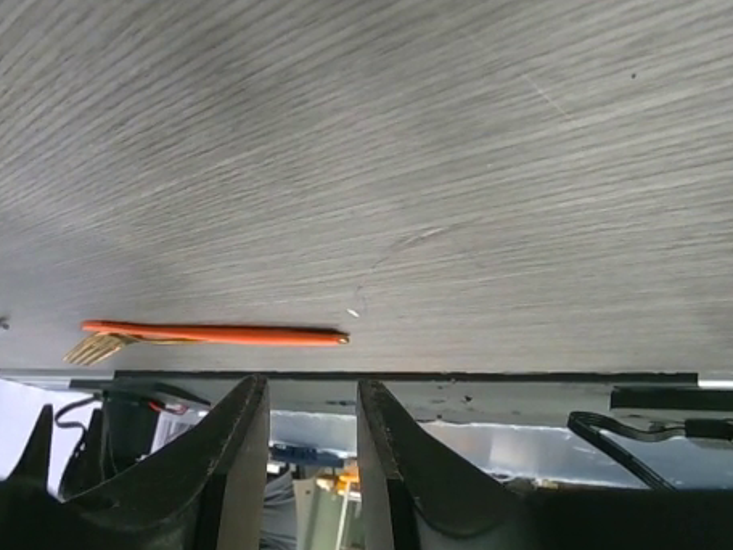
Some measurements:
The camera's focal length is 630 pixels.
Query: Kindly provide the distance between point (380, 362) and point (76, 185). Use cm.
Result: 20.0 centimeters.
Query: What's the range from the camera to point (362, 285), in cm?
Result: 22.1 centimeters.
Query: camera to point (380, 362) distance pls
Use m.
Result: 0.340 meters.
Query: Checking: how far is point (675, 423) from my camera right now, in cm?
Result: 31.2 centimeters.
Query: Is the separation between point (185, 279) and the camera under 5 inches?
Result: No.
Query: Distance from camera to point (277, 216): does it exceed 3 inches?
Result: Yes.
